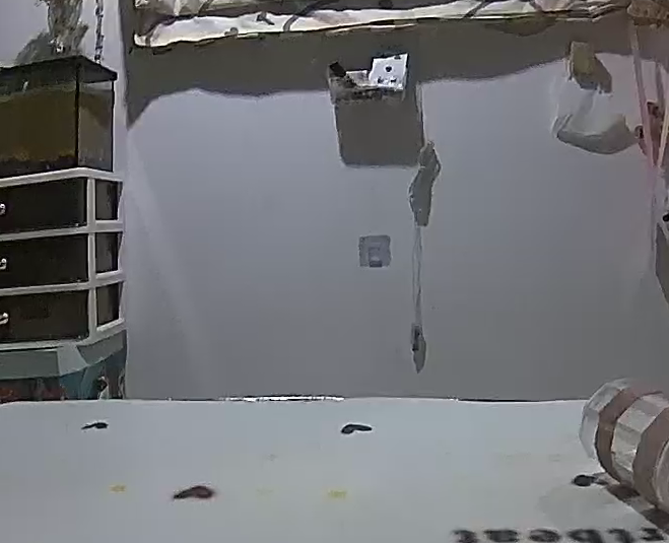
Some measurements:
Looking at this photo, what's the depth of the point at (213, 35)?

The depth is 1.33 m.

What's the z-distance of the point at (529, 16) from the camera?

1.30 m from the camera.

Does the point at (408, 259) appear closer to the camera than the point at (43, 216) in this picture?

No.

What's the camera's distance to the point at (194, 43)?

It's about 1.34 m away.

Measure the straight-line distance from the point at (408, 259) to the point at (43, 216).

roughly 0.64 m

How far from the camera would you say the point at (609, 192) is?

It's 1.34 m away.

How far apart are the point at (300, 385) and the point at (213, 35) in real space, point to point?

Somewhere around 0.67 m.

